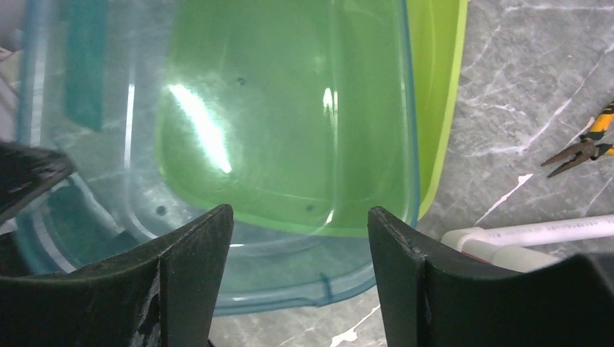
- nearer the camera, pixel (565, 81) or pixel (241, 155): Pixel (241, 155)
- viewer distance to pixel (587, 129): 40 cm
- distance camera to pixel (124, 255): 9 cm
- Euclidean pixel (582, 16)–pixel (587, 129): 15 cm
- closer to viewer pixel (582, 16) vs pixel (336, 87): Pixel (336, 87)
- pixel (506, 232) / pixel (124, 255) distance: 39 cm
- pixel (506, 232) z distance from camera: 36 cm
